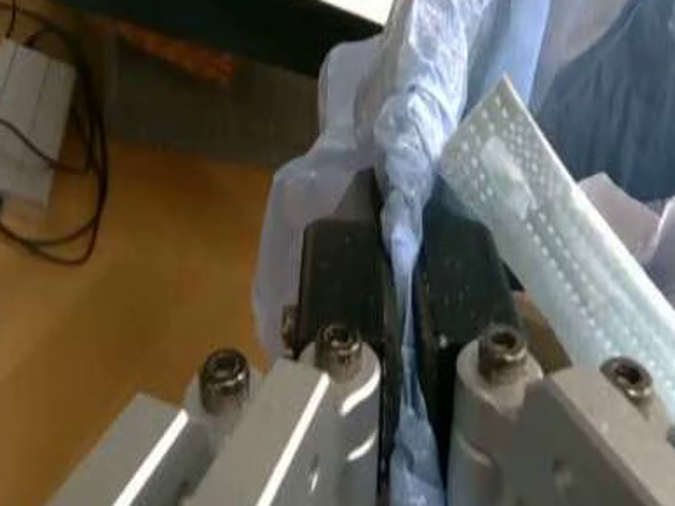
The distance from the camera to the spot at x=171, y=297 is 95 cm.
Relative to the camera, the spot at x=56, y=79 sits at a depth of 98 cm.
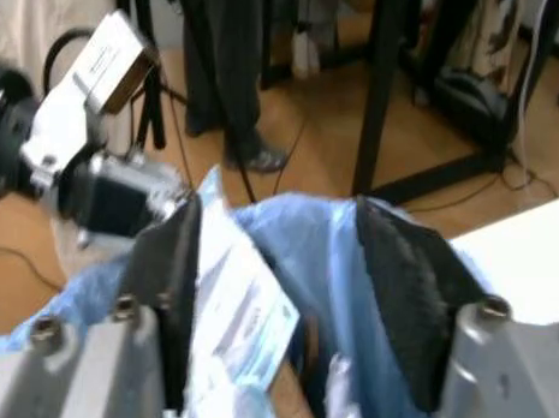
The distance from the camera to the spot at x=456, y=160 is 161 cm.
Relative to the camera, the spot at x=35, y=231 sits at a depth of 136 cm.
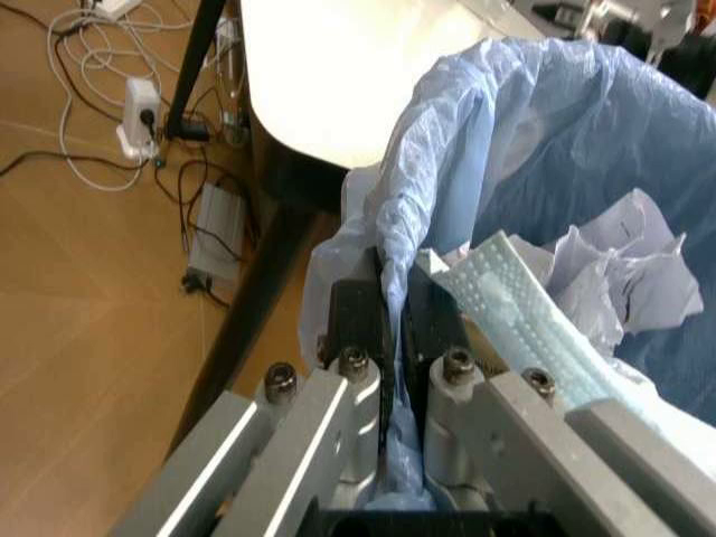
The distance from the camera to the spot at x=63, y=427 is 68 cm.
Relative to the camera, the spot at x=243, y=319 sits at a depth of 40 cm.
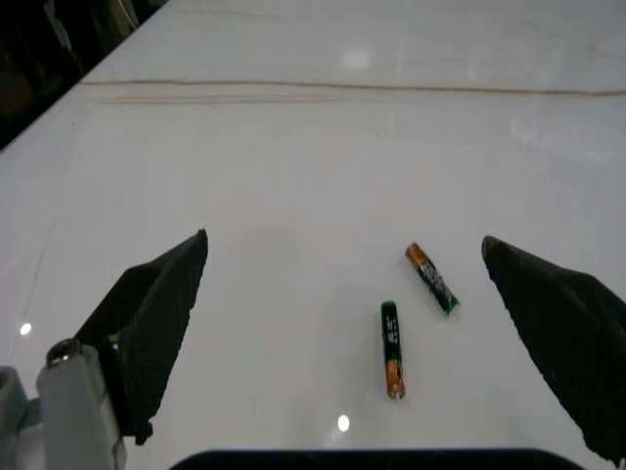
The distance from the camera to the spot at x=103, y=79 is 41 cm.
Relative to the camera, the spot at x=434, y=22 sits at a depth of 41 cm.
